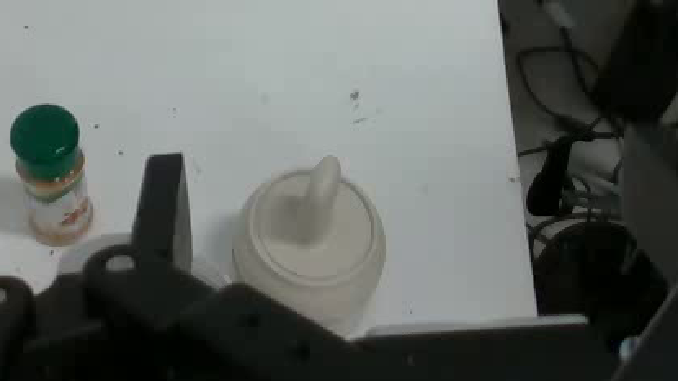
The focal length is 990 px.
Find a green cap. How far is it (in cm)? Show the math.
Pixel: (43, 134)
Endpoints: (44, 105), (44, 179)
Size in the image = 179 - 105 = 74 px
Physical size ≈ 3.9 cm
Distance = focal length · physical size / size in the image = 990 · 3.9 / 74 = 52.2 cm
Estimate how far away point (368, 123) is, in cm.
66.0
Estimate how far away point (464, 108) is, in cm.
67.0
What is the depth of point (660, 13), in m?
1.401
